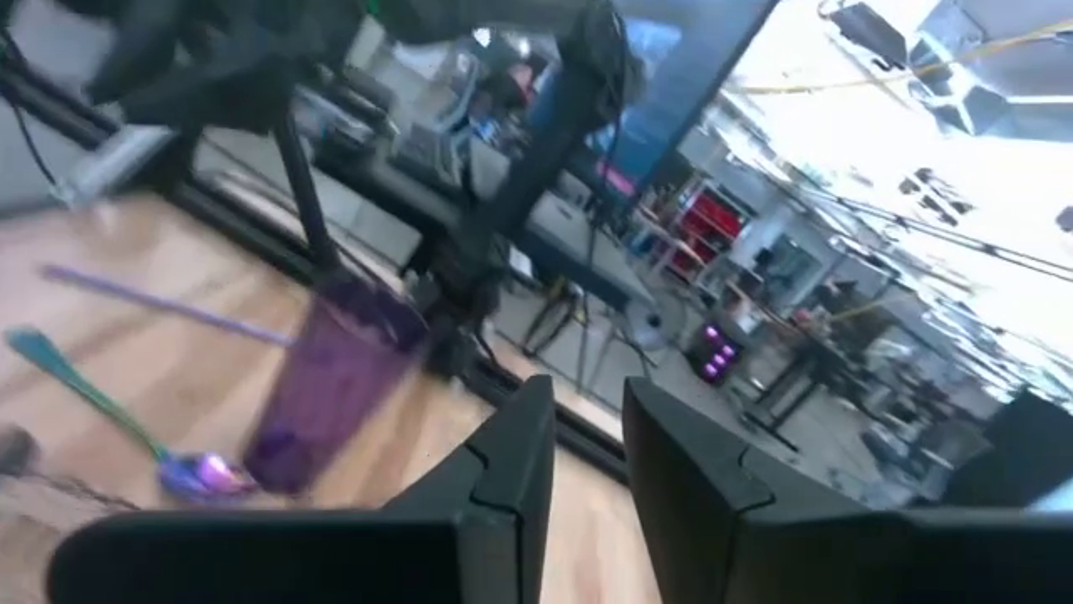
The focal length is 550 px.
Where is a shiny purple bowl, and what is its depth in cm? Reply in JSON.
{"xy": [203, 475], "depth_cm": 36.6}
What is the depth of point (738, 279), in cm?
480.8
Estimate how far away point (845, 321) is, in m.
4.342
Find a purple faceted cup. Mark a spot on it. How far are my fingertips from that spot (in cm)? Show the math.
Where the fingertips would meet: pixel (589, 397), depth: about 10.9 cm
Purple faceted cup: pixel (337, 378), depth: about 35.4 cm
Forward = object depth - fingertip depth = 35.4 - 10.9 = 24.5 cm
Right of the fingertips: about -14.1 cm
Down from the fingertips: about 3.0 cm
Straight-line distance = sqrt(forward^2 + right^2 + down^2) = sqrt(24.5^2 + (-14.1)^2 + 3.0^2) = 28.4 cm
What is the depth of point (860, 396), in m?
4.726
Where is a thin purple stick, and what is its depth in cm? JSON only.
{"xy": [170, 306], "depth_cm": 49.2}
